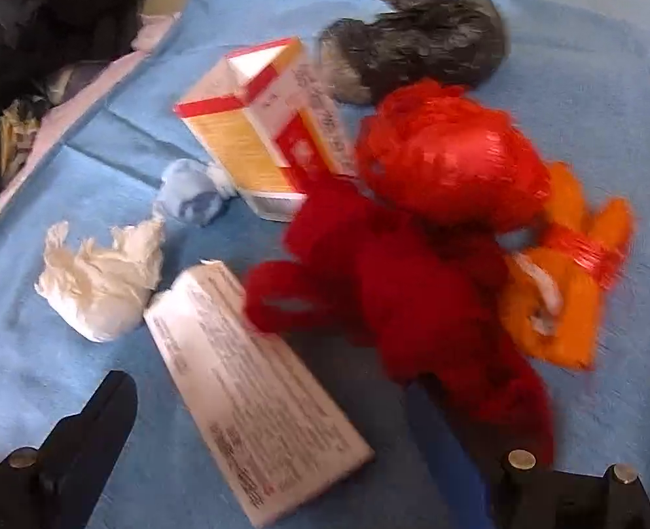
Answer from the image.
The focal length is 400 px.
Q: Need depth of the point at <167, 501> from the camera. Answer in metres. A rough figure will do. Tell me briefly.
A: 0.13 metres, roughly.
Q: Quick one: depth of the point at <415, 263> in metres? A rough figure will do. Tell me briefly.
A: 0.13 metres, roughly.
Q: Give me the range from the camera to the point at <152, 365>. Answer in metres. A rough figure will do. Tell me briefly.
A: About 0.17 metres from the camera.
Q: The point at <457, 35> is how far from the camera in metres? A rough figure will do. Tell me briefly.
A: 0.18 metres, roughly.
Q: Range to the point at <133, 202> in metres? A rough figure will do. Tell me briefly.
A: The camera is 0.25 metres from the point at <133, 202>.
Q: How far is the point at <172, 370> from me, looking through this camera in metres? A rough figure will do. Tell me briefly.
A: Roughly 0.14 metres from the viewpoint.
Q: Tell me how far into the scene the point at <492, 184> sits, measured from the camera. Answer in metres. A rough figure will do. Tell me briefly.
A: It's roughly 0.12 metres from the lens.
